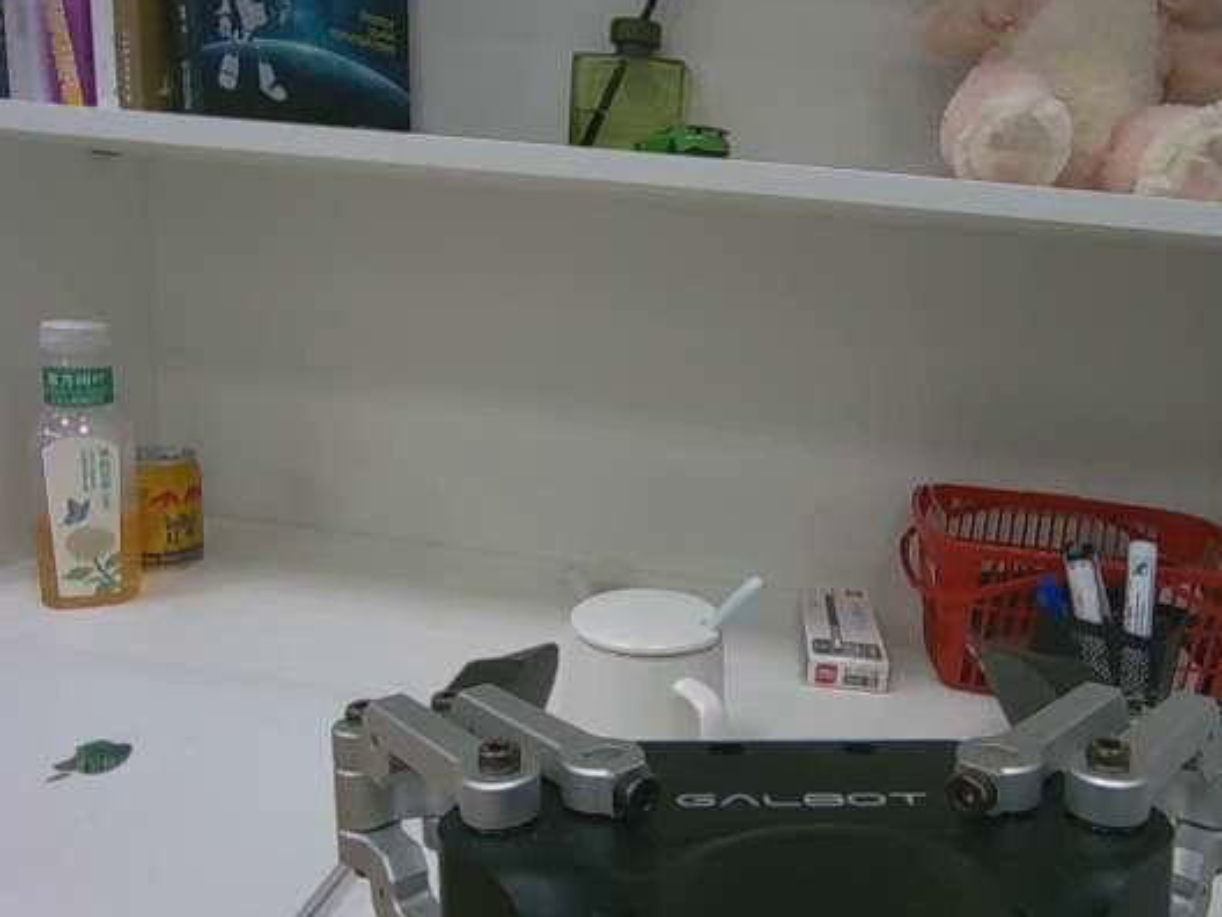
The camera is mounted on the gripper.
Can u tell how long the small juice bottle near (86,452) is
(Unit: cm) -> About 20.4 cm.
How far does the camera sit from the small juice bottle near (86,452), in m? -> About 0.632 m.
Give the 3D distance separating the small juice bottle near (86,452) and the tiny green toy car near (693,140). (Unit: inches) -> About 18.7 in.
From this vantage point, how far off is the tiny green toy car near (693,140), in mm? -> About 563 mm.
